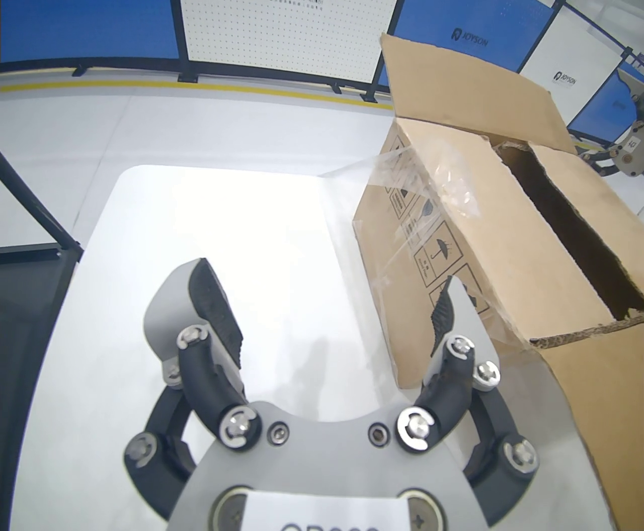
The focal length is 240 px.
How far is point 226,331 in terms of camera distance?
3.89 inches

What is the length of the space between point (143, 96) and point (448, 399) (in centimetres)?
215.3

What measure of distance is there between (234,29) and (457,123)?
2.100m

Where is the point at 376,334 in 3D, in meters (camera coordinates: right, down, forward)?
(0.058, 0.081, 0.281)

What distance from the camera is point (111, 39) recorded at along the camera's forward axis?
136.4 cm

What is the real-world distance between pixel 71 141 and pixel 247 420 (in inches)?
70.61

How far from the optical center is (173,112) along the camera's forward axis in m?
1.412

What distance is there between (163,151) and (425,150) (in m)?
1.472

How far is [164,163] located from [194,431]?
1366 mm

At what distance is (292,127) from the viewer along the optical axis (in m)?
1.601

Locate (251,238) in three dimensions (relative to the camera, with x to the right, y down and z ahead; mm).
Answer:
(-99, -36, 315)

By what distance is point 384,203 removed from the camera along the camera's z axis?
267mm

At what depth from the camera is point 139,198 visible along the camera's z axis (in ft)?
1.018

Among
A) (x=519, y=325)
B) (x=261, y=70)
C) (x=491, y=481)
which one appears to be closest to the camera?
(x=491, y=481)

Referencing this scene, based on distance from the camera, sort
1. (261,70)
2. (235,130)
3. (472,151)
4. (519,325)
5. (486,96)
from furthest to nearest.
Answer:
(261,70) → (235,130) → (486,96) → (472,151) → (519,325)

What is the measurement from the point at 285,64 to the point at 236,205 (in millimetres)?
2094

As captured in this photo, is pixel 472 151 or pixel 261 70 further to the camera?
pixel 261 70

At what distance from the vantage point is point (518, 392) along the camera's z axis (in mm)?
272

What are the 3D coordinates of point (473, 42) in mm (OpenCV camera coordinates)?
(1262, -1940, 1906)

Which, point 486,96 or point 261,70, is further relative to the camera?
point 261,70

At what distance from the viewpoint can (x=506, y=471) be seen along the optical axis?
0.203ft

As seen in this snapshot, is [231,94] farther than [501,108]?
Yes

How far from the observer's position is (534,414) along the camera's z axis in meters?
0.262
